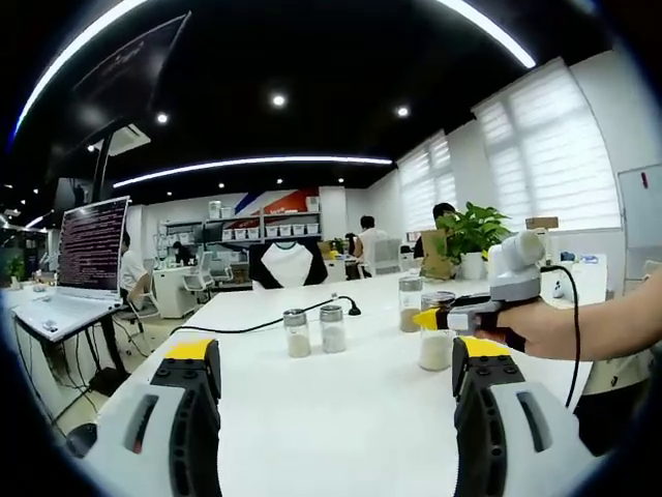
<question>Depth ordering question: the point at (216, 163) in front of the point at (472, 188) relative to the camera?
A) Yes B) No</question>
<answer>B) No</answer>
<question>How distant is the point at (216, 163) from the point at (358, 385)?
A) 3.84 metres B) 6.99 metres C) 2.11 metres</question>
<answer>A) 3.84 metres</answer>
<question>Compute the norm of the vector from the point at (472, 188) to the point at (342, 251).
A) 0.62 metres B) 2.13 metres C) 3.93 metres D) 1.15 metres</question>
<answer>B) 2.13 metres</answer>
